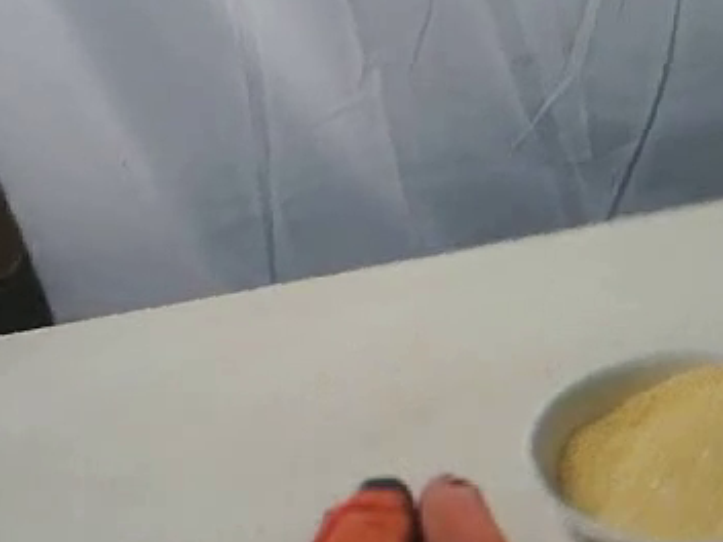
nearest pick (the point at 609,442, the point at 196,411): the point at 609,442
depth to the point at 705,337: 53.3 centimetres
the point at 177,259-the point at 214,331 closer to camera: the point at 214,331
